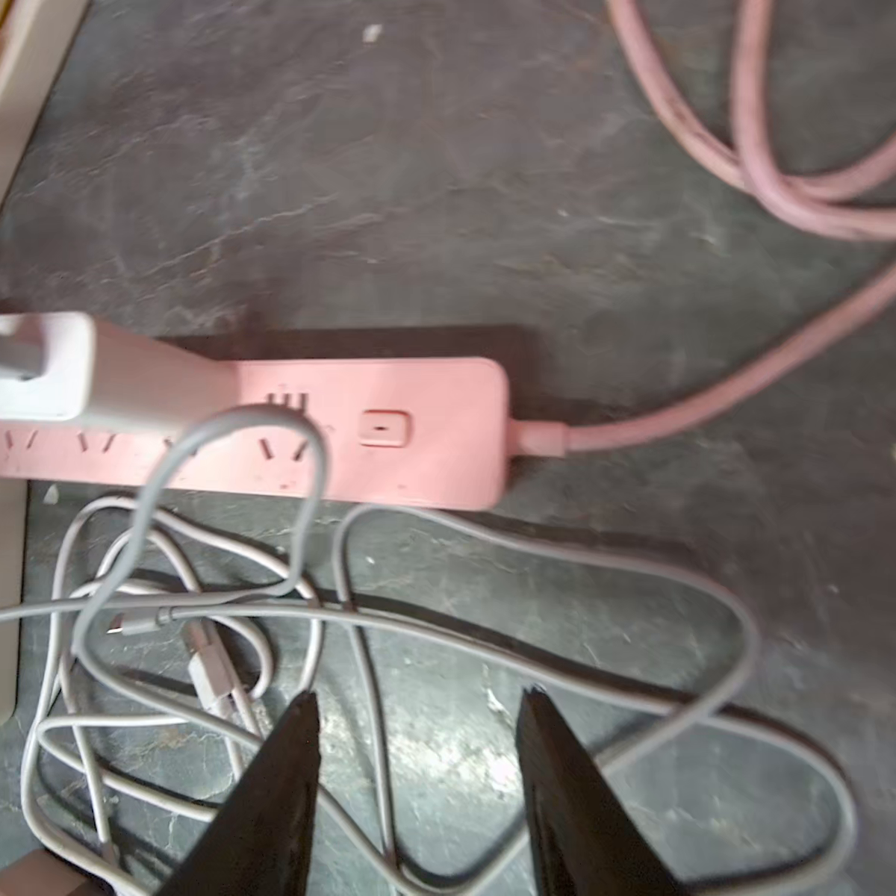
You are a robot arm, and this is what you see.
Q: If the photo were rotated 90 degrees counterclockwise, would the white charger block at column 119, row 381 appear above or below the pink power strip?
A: Below
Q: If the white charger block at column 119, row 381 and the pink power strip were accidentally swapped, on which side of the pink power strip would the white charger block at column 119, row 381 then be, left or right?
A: Right
